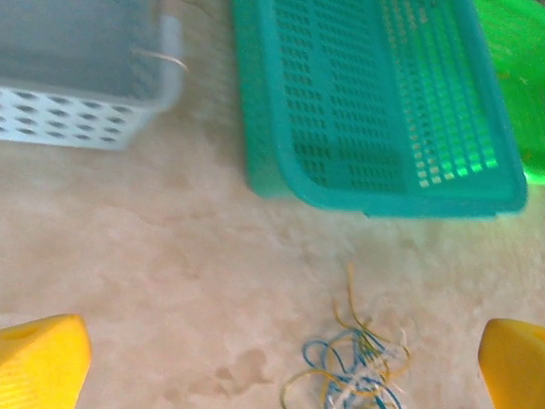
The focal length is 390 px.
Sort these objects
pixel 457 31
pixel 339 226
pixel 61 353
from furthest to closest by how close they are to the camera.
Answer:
pixel 457 31 > pixel 339 226 > pixel 61 353

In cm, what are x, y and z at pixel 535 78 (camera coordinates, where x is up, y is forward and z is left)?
(21.1, 63.4, -44.1)

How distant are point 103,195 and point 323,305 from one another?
19.2 centimetres

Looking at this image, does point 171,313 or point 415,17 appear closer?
point 171,313

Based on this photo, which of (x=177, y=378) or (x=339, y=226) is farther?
(x=339, y=226)

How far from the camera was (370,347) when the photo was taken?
340 millimetres

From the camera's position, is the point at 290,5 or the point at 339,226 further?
the point at 290,5

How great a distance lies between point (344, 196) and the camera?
230 mm

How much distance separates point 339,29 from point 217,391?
0.381 m

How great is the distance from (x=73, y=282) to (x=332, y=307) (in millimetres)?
200

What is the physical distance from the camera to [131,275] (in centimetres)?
26.0

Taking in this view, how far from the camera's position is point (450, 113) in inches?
15.40

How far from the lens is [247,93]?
12.29 inches

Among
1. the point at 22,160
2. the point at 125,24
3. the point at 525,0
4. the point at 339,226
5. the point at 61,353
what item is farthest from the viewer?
the point at 525,0

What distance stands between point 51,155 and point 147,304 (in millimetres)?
115

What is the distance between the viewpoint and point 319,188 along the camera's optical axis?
223 mm

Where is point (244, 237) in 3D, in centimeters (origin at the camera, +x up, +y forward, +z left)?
(-2.6, 30.9, 2.2)

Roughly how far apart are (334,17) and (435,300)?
0.327 meters

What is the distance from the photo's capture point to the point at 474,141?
370 mm

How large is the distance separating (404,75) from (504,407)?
408mm

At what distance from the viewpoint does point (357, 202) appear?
0.234 metres

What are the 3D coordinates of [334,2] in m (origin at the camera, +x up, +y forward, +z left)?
(0.234, 0.443, -0.072)

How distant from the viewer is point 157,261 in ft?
0.888
